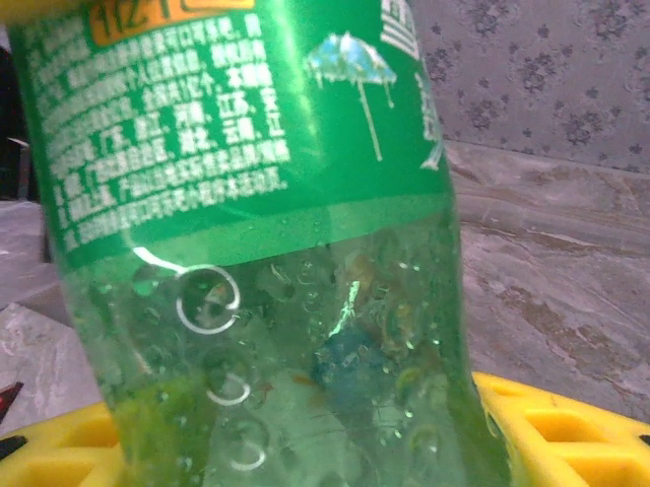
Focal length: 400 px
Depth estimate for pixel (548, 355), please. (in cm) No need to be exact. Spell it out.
Thirty-six centimetres.
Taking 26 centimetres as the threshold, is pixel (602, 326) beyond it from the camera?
Yes.
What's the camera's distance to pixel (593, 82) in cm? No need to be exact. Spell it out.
Forty-two centimetres.
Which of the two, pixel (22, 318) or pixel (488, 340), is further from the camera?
Pixel (22, 318).
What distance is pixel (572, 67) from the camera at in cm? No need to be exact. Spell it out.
Forty-two centimetres.
